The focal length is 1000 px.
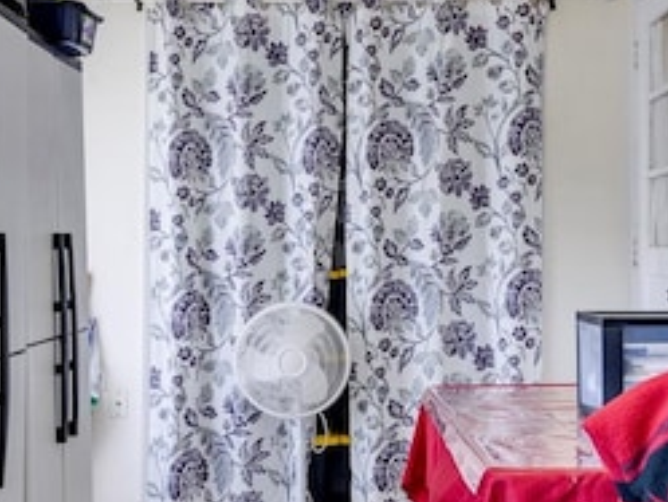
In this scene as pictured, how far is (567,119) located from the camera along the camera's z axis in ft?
14.3

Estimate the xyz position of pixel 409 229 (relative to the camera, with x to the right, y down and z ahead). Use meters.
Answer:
(0.32, -0.09, 4.28)

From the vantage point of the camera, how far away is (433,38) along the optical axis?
425 cm

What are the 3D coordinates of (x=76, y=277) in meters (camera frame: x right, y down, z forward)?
(-0.82, 0.09, 3.22)

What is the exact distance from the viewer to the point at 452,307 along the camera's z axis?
14.0 ft

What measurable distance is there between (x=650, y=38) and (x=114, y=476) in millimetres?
2967

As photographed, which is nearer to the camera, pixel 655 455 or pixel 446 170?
pixel 655 455

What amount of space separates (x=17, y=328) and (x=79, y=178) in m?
0.72

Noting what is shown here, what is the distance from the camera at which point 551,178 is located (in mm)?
4367

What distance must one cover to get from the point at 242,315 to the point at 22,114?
1.66 m

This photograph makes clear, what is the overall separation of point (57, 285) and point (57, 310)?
0.25 feet

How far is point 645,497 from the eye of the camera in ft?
5.82

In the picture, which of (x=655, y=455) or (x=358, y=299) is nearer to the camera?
(x=655, y=455)

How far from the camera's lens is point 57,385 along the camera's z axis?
121 inches

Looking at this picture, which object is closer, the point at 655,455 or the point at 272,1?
the point at 655,455

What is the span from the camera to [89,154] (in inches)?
174

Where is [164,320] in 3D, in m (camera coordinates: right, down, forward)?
(-0.72, 0.30, 4.27)

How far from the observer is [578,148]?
14.3 feet

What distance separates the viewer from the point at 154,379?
432cm

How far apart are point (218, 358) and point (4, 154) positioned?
6.02 feet

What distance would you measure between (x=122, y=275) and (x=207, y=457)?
0.88 meters
